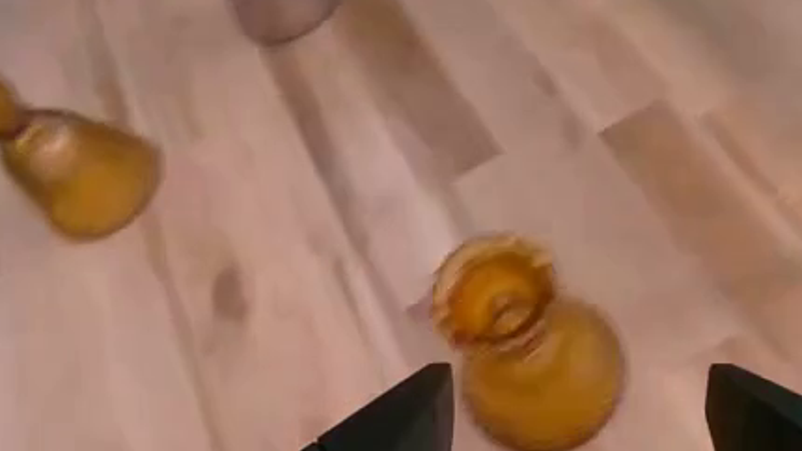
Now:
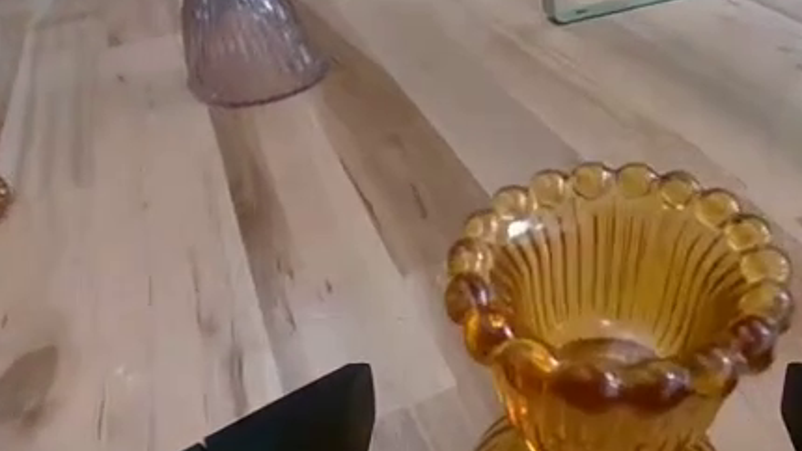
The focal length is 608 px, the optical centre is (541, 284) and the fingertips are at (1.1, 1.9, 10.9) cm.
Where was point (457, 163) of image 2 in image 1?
[454, 83]
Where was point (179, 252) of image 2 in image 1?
[285, 192]
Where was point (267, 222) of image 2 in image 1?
[331, 154]
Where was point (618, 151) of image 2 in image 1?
[569, 58]
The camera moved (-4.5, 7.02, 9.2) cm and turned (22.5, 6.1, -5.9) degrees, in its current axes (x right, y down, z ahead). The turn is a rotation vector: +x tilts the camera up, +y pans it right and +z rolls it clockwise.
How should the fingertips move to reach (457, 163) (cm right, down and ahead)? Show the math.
Same point in image 1: (454, 83)
Lens distortion: small
Without the rotation = (454, 83) rotated by (-22.5, -6.1, 5.9) degrees = (401, 316)
Disparity in y = 316 − 163 = 153 px
Pixels from centre = 316 − 284 = 32 px
Depth = (focal length × move down − pixels from centre × move ahead) / disparity = (608 × 7.02 − 32 × 9.2) / 153 = (4268.16 − 294.4) / 153 = 3973.76 / 153 = 26.0 cm
Right of the camera = (x − centre x) × depth / focal length = (457 − 541) × 26.0 / 608 = -3.6 cm
Down from the camera = (y − centre y) × depth / focal length = (163 − 284) × 26.0 / 608 = -5.2 cm
From the fingertips = (right, down, depth) − fingertips = (-3.6, -5.2, 26.0) − (1.1, 1.9, 10.9) = (-4.7, -7.1, 15.1) cm
Is that point where the fingertips would close? no
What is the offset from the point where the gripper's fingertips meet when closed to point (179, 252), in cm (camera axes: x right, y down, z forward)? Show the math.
Same point in image 1: (285, 192)
Lens distortion: small
Without the rotation = (285, 192) rotated by (-22.5, -6.1, 5.9) degrees = (200, 404)
Disparity in y = 404 − 252 = 152 px
Pixels from centre = 404 − 284 = 120 px
Depth = (focal length × move down − pixels from centre × move ahead) / disparity = (608 × 7.02 − 120 × 9.2) / 152 = (4268.16 − 1104) / 152 = 3164.16 / 152 = 20.8 cm
Right of the camera ≈ -12.5 cm
Down from the camera ≈ -1.1 cm
From the fingertips = (right, down, depth) − fingertips = (-12.5, -1.1, 20.8) − (1.1, 1.9, 10.9) = (-13.6, -3.0, 9.9) cm
Is that point where the fingertips would close? no
